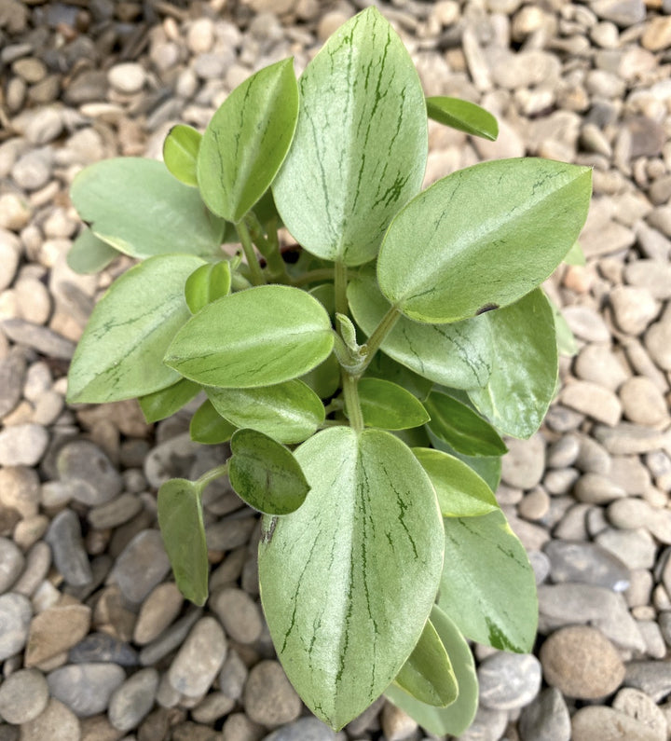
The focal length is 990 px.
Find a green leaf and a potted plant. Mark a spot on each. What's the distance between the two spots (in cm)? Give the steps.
Green leaf: at (351, 569), depth ≈ 30.6 cm
Potted plant: at (343, 360), depth ≈ 33.1 cm
Offset in the image plane ≈ 6.5 cm
Depth offset = 33.1 - 30.6 = 2.5 cm
Total distance = √(offset in the image plane² + depth offset²) = √(6.5² + 2.5²) = 7.0 cm
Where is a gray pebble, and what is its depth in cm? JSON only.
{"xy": [586, 565], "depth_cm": 44.2}
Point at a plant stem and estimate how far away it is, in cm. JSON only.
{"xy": [250, 253], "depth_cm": 36.1}
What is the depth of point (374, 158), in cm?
33.0
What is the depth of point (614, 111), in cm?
58.9
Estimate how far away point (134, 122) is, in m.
0.60
